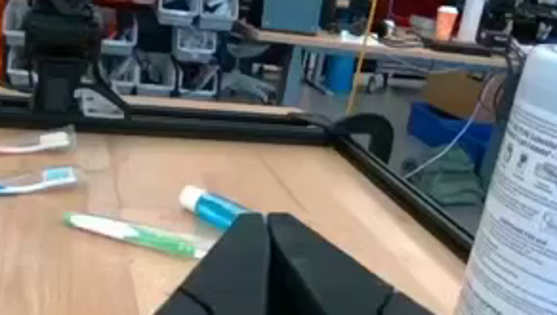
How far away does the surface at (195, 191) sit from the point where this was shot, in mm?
574 millimetres.
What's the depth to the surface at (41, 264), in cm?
44.2 centimetres.
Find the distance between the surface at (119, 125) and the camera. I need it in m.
0.738 metres.
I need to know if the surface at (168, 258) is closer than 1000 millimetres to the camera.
Yes.
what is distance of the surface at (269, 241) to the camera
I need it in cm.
9.3 centimetres.
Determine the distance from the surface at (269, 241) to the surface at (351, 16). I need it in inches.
109.2 inches.
